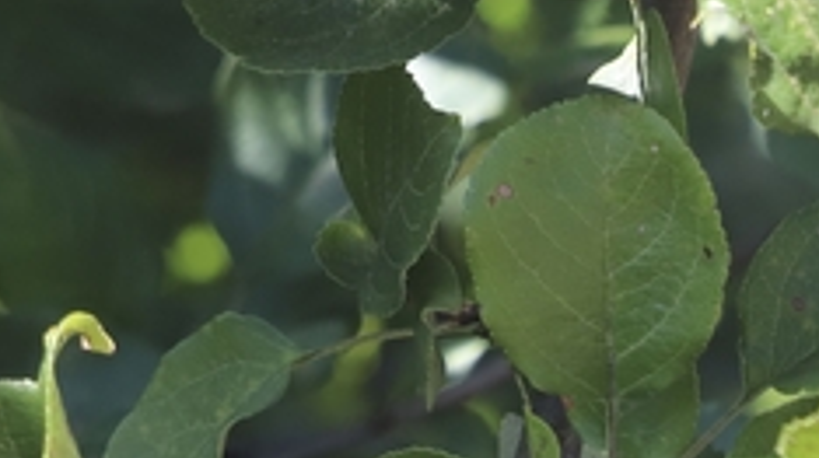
- Is pixel (785, 8) further away from the camera than the leaf with spots at pixel (596, 256)?
- No.
- Estimate the distance from the camera to pixel (635, 229). A rough figure will do.
- About 0.62 m.
- Say how far pixel (785, 8) is from the leaf with spots at pixel (596, 256). A rough figure will do.
- About 0.10 m.
- Camera-to-pixel (810, 295) range? A rough figure will do.
- About 0.65 m.
- Is distance camera to pixel (509, 284) smaller than 1.1 m?
- Yes.
